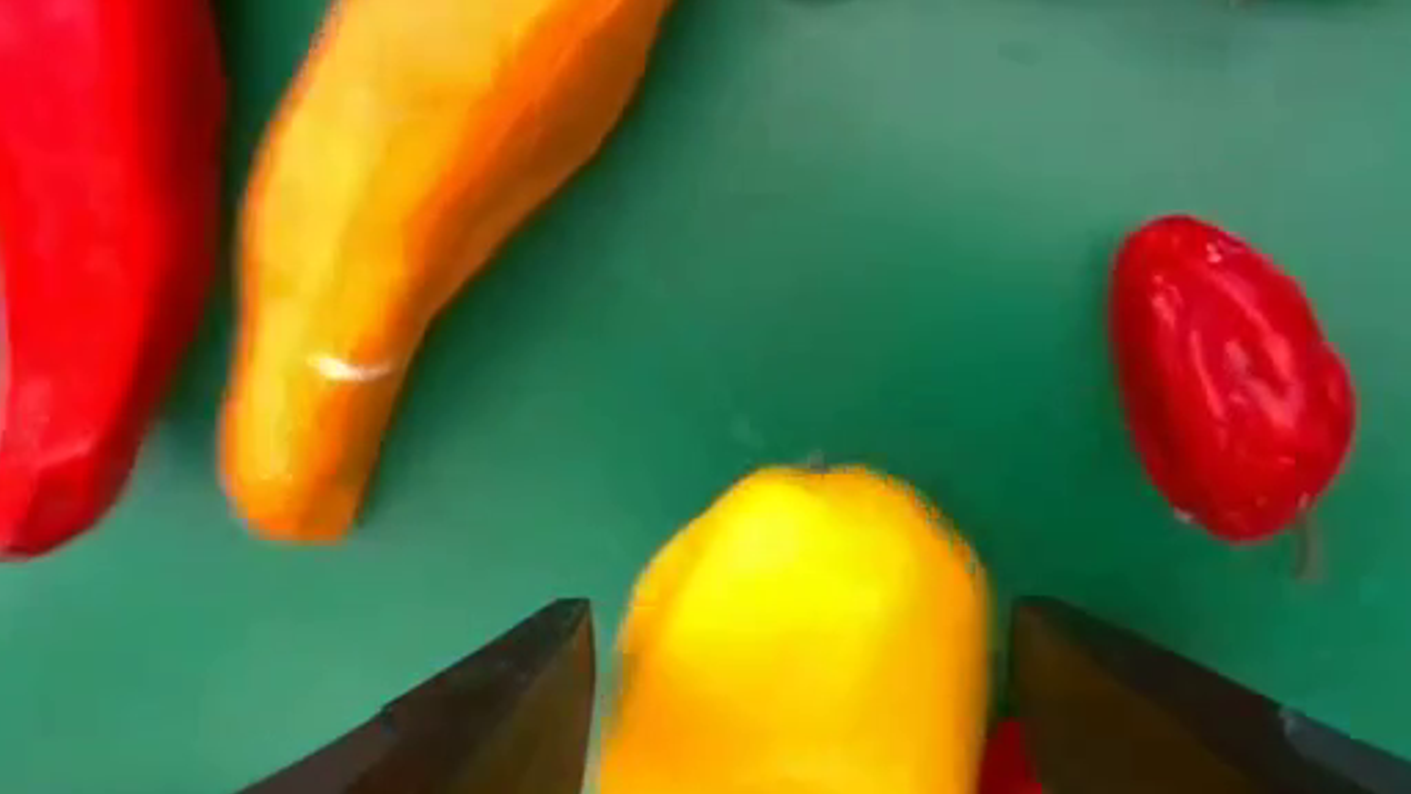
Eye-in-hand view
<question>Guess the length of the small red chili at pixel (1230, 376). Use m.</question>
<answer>0.040 m</answer>
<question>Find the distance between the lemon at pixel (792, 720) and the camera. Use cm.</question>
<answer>9.4 cm</answer>
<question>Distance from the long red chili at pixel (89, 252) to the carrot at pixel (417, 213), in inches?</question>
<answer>2.2 in</answer>
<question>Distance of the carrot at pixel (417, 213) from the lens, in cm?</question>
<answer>11.2 cm</answer>
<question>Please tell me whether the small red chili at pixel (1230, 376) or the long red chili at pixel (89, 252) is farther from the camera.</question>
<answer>the long red chili</answer>
